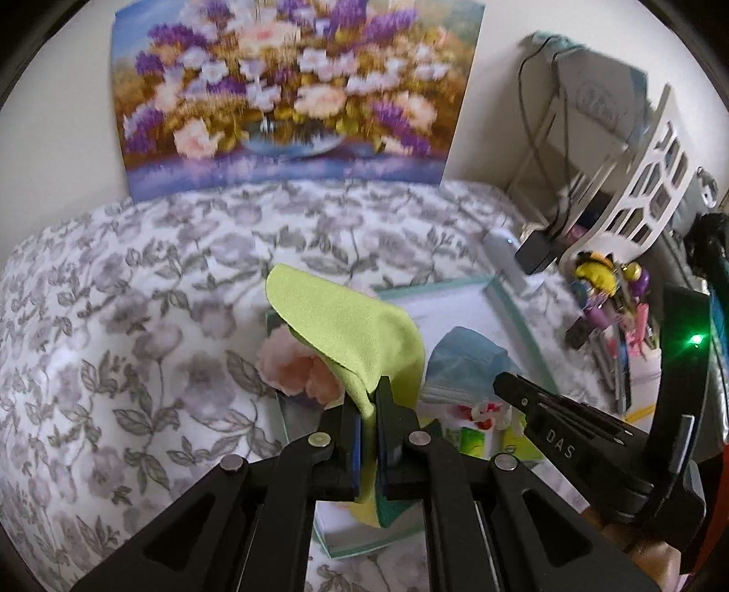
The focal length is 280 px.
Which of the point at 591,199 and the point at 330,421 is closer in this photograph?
the point at 330,421

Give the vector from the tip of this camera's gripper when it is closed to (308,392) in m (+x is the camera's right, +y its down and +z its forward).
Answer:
(-0.042, 0.026, 0.075)

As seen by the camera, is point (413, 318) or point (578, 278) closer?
point (413, 318)

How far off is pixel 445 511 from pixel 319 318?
8.3cm

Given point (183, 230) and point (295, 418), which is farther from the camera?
point (183, 230)

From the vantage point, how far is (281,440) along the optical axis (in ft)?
0.74

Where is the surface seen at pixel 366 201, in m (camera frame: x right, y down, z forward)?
(0.004, -0.177, 0.423)

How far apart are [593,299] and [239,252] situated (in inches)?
22.65

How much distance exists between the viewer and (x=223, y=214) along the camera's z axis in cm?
36.4

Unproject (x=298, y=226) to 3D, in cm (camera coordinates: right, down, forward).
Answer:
(-9.0, -12.0, 36.9)

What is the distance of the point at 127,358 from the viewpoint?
0.23 metres

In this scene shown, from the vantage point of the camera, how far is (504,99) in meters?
0.40

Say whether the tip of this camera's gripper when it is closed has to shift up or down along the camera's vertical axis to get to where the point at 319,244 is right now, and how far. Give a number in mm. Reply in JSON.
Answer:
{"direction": "up", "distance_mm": 125}

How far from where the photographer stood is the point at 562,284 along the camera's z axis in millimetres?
417

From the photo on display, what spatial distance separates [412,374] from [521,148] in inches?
26.49

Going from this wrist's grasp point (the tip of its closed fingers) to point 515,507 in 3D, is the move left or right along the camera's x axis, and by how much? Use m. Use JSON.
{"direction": "right", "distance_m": 0.036}

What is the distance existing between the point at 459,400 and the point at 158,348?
0.984ft

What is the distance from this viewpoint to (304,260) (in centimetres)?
33.9

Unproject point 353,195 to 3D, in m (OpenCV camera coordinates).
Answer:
(-0.016, -0.192, 0.429)

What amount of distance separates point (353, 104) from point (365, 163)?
4.40 inches

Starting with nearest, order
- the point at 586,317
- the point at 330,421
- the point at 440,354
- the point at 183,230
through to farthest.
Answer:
1. the point at 330,421
2. the point at 440,354
3. the point at 183,230
4. the point at 586,317

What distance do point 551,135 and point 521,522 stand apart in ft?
2.35

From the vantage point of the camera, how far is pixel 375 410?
9.9 centimetres

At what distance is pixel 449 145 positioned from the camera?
1.406ft

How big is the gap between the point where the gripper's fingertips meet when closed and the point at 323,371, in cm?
7.7

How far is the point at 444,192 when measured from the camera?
48.8 cm

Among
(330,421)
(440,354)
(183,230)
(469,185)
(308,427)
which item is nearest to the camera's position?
(330,421)
